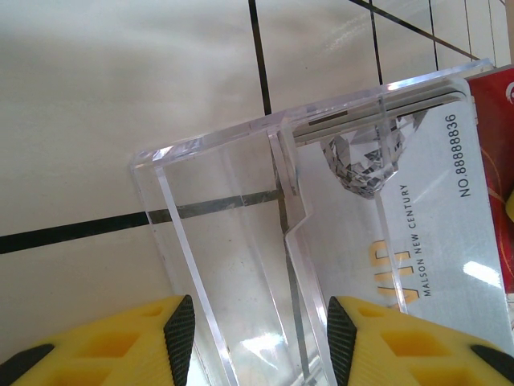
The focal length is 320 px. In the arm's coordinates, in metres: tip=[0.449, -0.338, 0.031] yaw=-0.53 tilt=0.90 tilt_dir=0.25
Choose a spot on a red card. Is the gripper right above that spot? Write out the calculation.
Red card: at (494, 104)
Spot straight below the gripper: (220, 300)
Error right in the picture ≈ 0.062 m
Error up in the picture ≈ 0.066 m
Picture right, in the arm's axes = (cos(yaw), sin(yaw)) = (cos(-0.53), sin(-0.53)) = (0.863, -0.506)
Picture up, in the arm's axes = (-sin(yaw), cos(yaw)) = (0.506, 0.863)
Move = error right * picture right + error up * picture up = 0.062 * (0.863, -0.506) + 0.066 * (0.506, 0.863) = (0.087, 0.026) m
Target = tip + move = (0.449, -0.338) + (0.087, 0.026) = (0.536, -0.312) m
Length of the move = sqrt(0.087^2 + 0.026^2) = 0.091 m
Lined up (within 0.02 m)? 0.091 >= 0.02, so no
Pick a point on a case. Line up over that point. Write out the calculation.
Case: at (217, 233)
Spot straight below the gripper: (220, 300)
Error right in the picture ≈ -0.002 m
Error up in the picture ≈ 0.022 m
Picture right, in the arm's axes = (cos(yaw), sin(yaw)) = (cos(-0.53), sin(-0.53)) = (0.863, -0.506)
Picture up, in the arm's axes = (-sin(yaw), cos(yaw)) = (0.506, 0.863)
Move = error right * picture right + error up * picture up = -0.002 * (0.863, -0.506) + 0.022 * (0.506, 0.863) = (0.009, 0.020) m
Target = tip + move = (0.449, -0.338) + (0.009, 0.020) = (0.458, -0.318) m
Length of the move = sqrt(0.009^2 + 0.020^2) = 0.022 m
Lined up already (within 0.02 m)? 0.022 >= 0.02, so no
